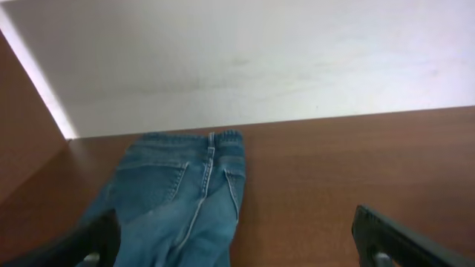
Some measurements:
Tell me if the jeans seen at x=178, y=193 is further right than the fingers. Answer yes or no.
No
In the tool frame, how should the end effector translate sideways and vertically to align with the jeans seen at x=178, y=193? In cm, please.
9.6 left; 18.4 down
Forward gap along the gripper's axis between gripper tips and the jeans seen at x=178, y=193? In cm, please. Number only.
23.4
